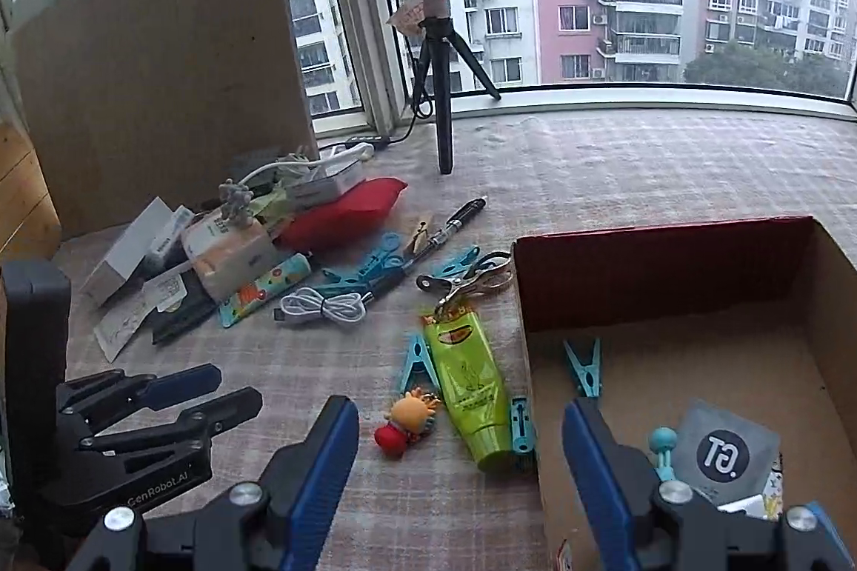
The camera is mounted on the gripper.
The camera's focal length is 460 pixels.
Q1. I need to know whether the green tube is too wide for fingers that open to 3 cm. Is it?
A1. yes

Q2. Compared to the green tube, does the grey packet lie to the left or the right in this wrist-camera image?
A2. right

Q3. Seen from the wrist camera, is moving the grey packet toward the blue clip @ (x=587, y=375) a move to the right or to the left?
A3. left

